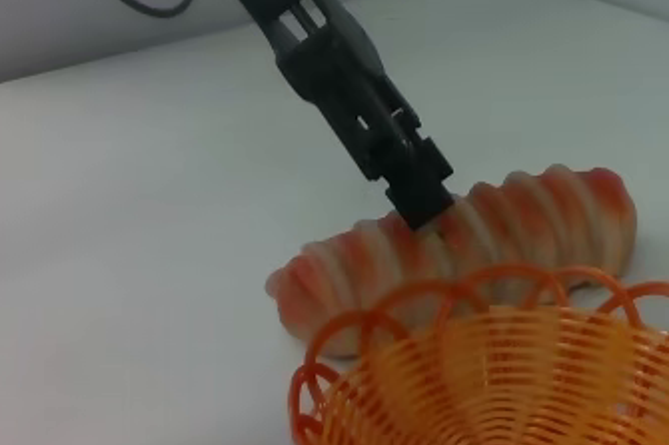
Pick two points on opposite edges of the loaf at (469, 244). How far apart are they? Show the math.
True size ≈ 14.4 cm
Opposite edges: (266, 289), (635, 209)
Size in pixels = √((635 - 266)² + (289 - 209)²) = 378 px
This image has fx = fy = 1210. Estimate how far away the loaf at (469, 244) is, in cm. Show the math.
Depth = focal length · true size / size in pixels = 1210 · 14.4 / 378 = 46.1 cm
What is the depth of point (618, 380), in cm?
38.2
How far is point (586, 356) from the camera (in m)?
0.390
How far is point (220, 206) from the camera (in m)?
0.589
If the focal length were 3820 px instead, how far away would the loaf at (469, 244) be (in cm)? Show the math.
Depth = focal length · true size / size in pixels = 3820 · 14.4 / 378 = 145.5 cm
